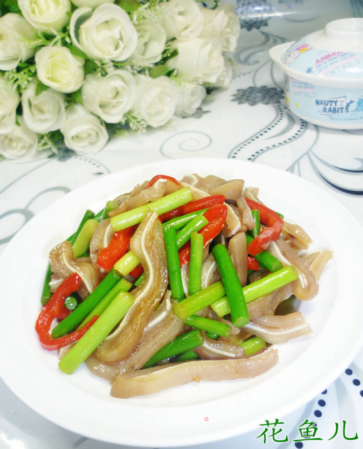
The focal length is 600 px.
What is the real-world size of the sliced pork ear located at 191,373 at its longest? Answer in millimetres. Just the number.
89
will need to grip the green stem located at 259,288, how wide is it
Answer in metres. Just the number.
0.009
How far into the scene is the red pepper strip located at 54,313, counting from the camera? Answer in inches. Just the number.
13.9
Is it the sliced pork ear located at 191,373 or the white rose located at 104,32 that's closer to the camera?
sliced pork ear
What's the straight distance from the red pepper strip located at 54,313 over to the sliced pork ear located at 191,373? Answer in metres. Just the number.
0.091
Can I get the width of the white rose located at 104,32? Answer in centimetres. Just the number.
5.8
